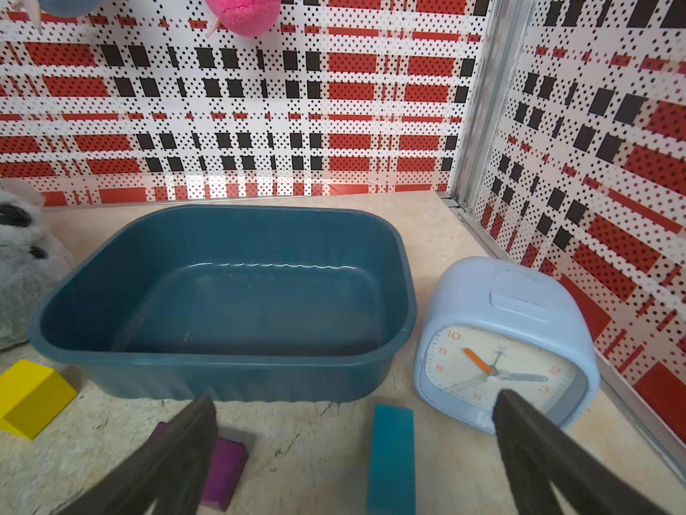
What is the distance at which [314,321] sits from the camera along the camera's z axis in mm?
259

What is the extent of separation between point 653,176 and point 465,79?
280 mm

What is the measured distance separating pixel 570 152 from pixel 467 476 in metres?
0.341

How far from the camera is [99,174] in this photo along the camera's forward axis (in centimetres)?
45.5

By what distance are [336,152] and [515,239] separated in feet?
1.014

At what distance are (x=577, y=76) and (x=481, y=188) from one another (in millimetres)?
201

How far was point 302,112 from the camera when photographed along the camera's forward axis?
0.444m

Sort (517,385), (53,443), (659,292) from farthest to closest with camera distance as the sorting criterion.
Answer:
(659,292), (53,443), (517,385)

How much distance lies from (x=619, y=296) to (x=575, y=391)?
0.688 ft

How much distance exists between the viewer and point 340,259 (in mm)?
307

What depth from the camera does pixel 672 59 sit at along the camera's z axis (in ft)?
0.749

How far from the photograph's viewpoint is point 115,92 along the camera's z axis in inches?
15.62

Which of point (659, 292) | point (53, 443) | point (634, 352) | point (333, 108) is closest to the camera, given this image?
point (53, 443)

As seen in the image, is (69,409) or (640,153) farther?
(640,153)

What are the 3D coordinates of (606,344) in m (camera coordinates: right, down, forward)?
(0.282, 0.087, 0.299)

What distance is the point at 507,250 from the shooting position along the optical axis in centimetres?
44.5

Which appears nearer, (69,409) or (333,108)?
(69,409)

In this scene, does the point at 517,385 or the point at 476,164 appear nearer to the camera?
the point at 517,385

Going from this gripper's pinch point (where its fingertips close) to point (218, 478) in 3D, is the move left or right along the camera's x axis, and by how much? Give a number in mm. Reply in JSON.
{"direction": "left", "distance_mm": 74}

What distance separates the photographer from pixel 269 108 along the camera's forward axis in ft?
1.426

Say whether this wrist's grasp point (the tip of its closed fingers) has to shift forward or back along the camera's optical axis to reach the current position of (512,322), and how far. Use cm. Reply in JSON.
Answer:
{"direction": "forward", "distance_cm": 5.0}

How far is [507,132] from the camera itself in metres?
0.425

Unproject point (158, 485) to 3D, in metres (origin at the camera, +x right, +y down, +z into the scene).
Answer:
(-0.047, 0.054, 0.075)

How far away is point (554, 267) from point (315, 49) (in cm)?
42.0

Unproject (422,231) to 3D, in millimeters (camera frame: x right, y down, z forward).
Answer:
(111, -34, 394)

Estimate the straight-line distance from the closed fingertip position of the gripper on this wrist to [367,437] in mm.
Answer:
115

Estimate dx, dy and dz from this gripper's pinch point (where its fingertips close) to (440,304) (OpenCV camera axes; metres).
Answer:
(0.053, -0.024, 0.072)
